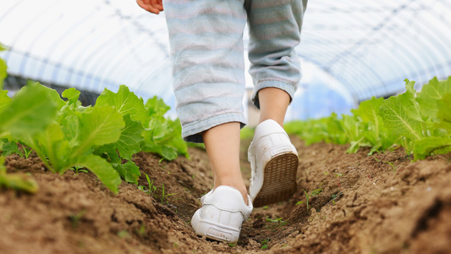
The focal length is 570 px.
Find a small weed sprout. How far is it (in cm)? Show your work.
Pixel: (309, 196)
Edges: (296, 205), (321, 189)
Apparent span = √((321 - 296)² + (205 - 189)²) = 30 px
Actual span ≈ 4.2 cm
Depth = focal length · actual span / apparent span = 570 · 4.2 / 30 = 79.8 cm
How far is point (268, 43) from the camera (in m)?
0.800
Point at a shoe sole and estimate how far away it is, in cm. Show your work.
Pixel: (278, 180)
Edges: (262, 206), (294, 153)
Apparent span = √((294 - 262)² + (206 - 153)²) = 62 px
Actual span ≈ 8.2 cm
Depth = focal length · actual span / apparent span = 570 · 8.2 / 62 = 75.4 cm
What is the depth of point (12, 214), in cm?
47.9
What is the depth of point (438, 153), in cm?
62.4
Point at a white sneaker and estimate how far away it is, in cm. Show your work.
Pixel: (272, 164)
Edges: (272, 120), (272, 202)
Apparent span = 202 - 120 = 82 px
Actual span ≈ 10.8 cm
Depth = focal length · actual span / apparent span = 570 · 10.8 / 82 = 75.1 cm
